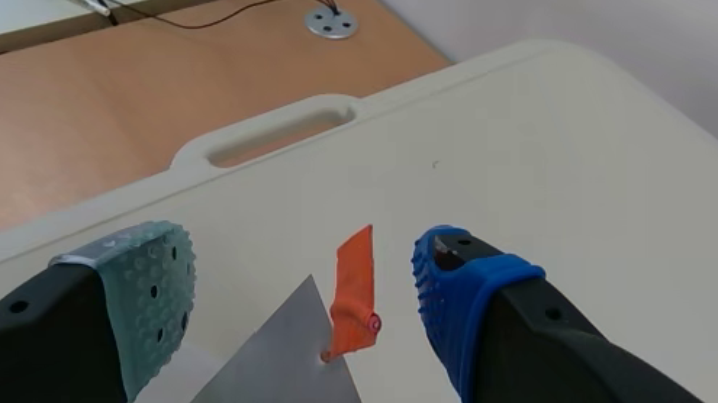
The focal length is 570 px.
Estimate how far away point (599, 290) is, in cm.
31.0
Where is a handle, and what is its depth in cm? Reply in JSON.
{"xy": [276, 129], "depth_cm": 37.1}
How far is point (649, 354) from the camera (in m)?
0.29
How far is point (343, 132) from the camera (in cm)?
35.6
